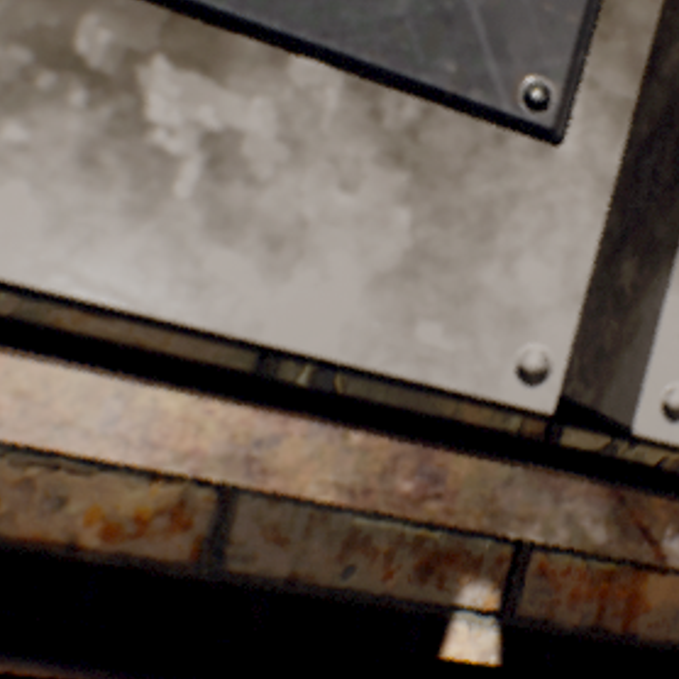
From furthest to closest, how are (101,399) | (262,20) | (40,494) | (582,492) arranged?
(40,494)
(582,492)
(101,399)
(262,20)

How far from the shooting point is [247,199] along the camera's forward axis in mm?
482

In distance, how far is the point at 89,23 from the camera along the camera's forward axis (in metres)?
0.46

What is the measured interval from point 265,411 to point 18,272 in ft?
0.51

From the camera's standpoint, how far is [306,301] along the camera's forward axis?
0.49 m

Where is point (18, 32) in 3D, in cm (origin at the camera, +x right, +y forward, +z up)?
(-17, 46, 17)

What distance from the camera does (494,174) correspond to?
0.49 metres

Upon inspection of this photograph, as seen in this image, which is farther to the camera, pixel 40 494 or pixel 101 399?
pixel 40 494

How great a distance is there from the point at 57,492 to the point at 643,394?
542 millimetres

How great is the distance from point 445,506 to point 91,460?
403 millimetres

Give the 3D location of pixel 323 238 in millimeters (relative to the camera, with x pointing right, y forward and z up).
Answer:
(-7, 489, 65)

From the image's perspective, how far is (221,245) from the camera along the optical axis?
0.48 meters

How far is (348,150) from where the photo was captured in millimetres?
483

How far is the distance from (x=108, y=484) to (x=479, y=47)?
54cm

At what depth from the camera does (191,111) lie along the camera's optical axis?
0.47 metres

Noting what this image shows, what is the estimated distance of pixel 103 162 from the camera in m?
0.47

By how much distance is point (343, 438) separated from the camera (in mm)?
508

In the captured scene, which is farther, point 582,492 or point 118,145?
point 582,492

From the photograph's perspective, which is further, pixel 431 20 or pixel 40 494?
pixel 40 494

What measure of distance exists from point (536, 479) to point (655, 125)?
0.30 meters

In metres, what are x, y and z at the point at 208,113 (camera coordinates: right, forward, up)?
(-0.07, 0.47, 0.14)

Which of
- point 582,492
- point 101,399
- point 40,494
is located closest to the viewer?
point 101,399

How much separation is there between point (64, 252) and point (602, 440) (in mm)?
605
